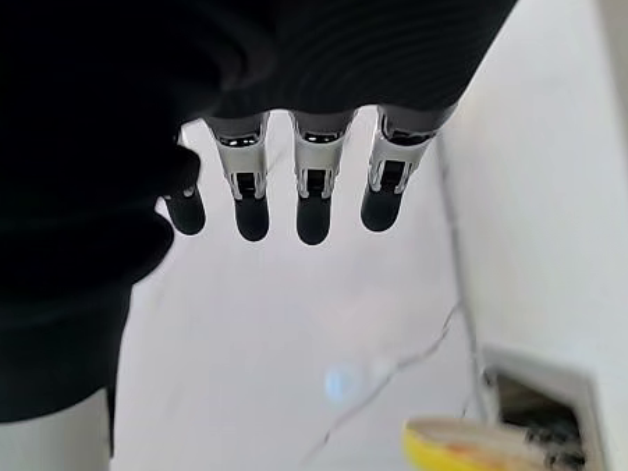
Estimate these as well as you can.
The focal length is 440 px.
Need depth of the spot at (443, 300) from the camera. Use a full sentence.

In this image, the depth of the spot at (443, 300) is roughly 682 mm.

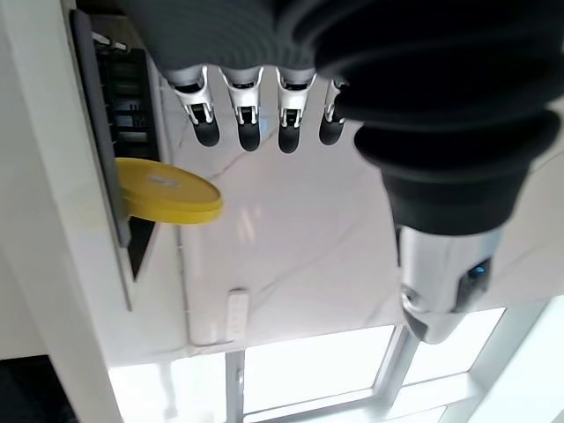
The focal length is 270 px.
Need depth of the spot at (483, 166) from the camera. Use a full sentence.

In this image, the depth of the spot at (483, 166) is roughly 60 mm.

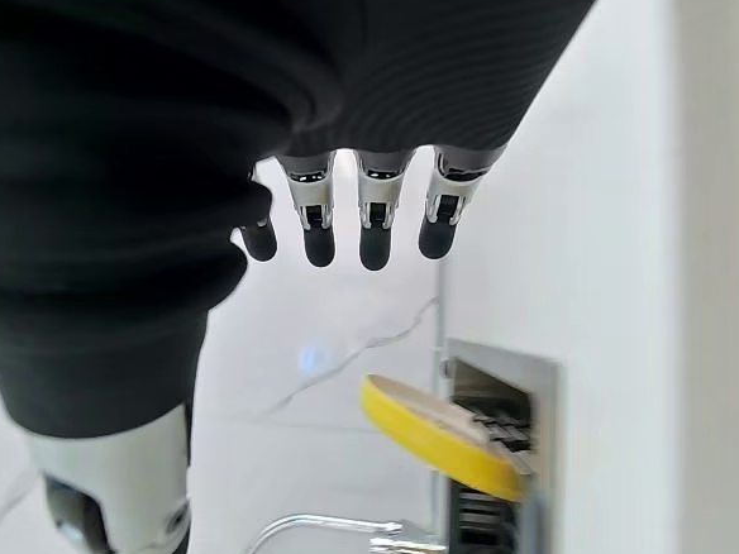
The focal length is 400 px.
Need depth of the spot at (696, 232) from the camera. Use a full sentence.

In this image, the depth of the spot at (696, 232) is roughly 157 mm.

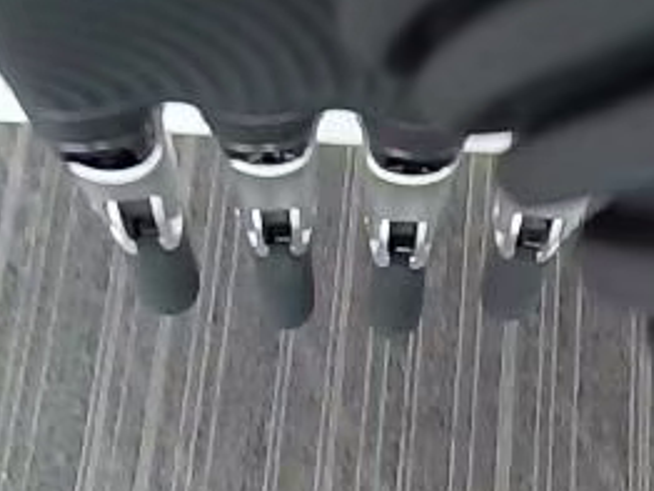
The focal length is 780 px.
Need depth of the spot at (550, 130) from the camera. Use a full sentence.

In this image, the depth of the spot at (550, 130) is roughly 72 mm.

